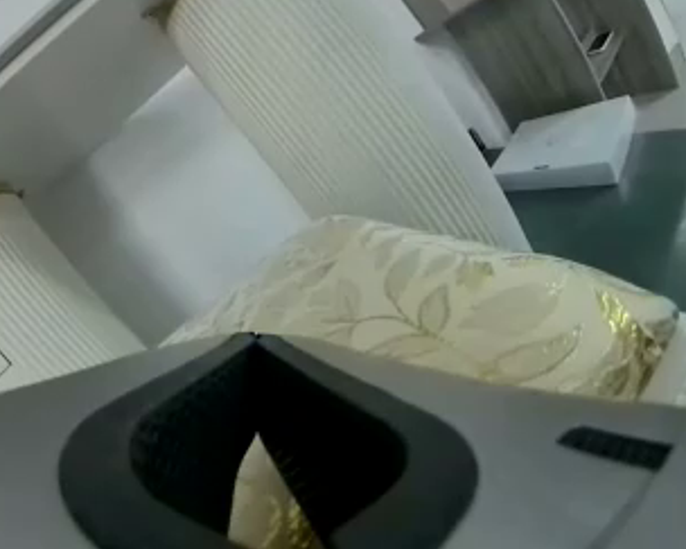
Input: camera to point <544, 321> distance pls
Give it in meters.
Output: Looks like 0.096 m.
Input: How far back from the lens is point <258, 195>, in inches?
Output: Point <258, 195> sits about 33.6 in away.
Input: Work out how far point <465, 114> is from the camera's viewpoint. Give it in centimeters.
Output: Maybe 105.0 cm.
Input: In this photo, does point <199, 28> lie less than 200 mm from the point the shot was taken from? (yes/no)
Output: No.
